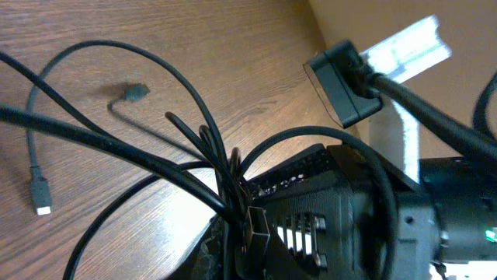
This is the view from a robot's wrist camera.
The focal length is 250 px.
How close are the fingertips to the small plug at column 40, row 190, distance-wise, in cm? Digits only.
20.5

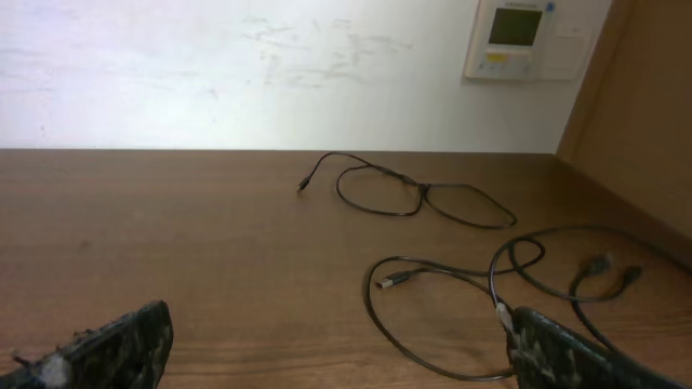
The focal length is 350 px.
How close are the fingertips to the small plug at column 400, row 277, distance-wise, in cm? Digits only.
26.9

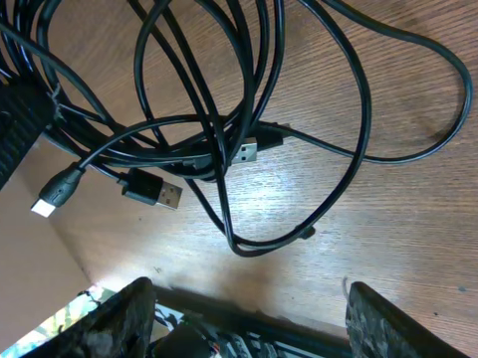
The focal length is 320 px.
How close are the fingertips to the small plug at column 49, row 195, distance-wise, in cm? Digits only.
11.5

